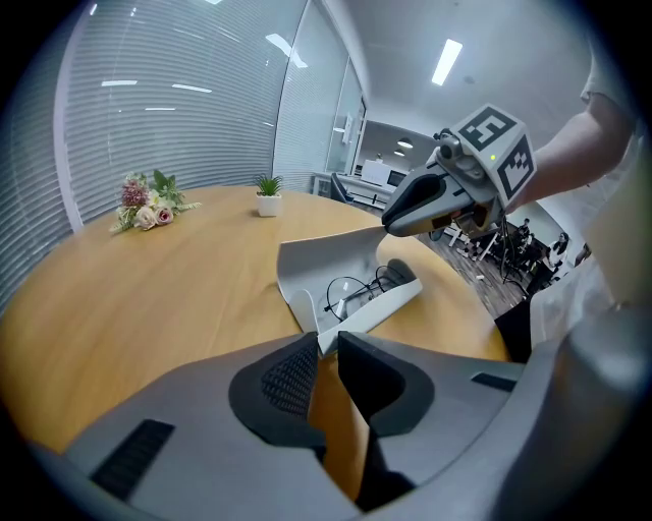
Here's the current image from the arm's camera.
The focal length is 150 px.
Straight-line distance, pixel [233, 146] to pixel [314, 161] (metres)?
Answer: 1.09 m
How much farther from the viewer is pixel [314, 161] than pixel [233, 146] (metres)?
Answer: 0.90 m
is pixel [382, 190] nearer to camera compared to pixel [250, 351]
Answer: no
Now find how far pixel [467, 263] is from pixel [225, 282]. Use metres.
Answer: 3.87 m
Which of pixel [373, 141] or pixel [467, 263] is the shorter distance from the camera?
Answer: pixel [467, 263]
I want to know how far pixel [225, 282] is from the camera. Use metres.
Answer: 0.15 m
